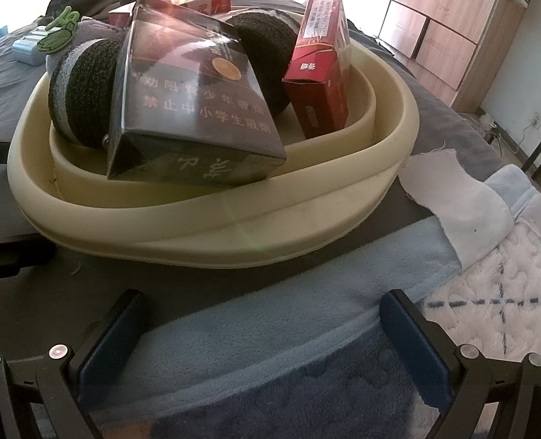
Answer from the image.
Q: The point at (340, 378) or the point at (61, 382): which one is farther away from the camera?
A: The point at (340, 378)
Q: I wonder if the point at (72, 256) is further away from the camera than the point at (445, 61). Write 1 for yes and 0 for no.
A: 0
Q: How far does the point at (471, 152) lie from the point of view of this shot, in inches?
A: Approx. 7.4 inches
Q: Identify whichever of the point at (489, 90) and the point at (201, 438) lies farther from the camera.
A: The point at (489, 90)
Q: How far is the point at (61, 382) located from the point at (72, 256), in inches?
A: Approx. 3.6 inches
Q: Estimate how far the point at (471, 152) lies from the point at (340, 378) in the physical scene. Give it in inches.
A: Approx. 8.0 inches
